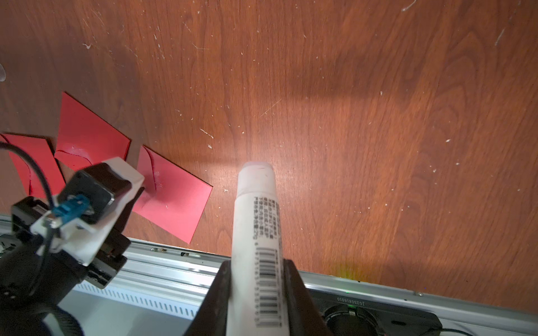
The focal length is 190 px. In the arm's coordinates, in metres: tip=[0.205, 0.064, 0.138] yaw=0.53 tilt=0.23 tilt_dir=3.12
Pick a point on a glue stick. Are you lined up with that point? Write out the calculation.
Glue stick: pixel (256, 221)
Going straight down, the gripper lands at: (283, 173)
Offset right in the picture: about -0.003 m
Offset up in the picture: about 0.028 m (measured in the arm's xy plane; from this camera angle, the point appears below the landing spot)
Picture right, in the arm's axes = (cos(yaw), sin(yaw)) = (cos(0.53), sin(0.53)) = (0.863, 0.506)
Picture up, in the arm's axes = (-sin(yaw), cos(yaw)) = (-0.506, 0.863)
Move = offset right * picture right + offset up * picture up = -0.003 * (0.863, 0.506) + 0.028 * (-0.506, 0.863) = (-0.017, 0.023) m
Goal = tip + move = (0.205, 0.064) + (-0.017, 0.023) = (0.188, 0.087) m
Distance to move = sqrt((-0.017)^2 + 0.023^2) = 0.029 m
Lined up (within 0.02 m)? 0.029 >= 0.02, so no
